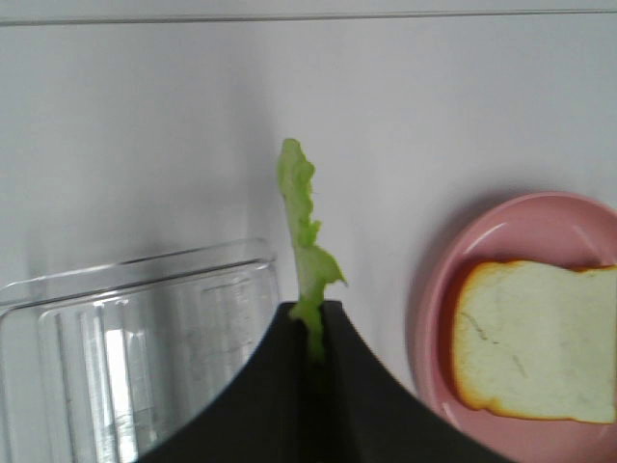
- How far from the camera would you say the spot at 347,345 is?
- around 9.3 cm
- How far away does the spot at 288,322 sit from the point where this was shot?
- around 10.3 cm
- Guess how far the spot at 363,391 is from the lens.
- around 7.8 cm
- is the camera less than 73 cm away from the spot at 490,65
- yes
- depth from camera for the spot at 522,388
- around 31.0 cm
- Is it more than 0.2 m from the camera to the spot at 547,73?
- yes
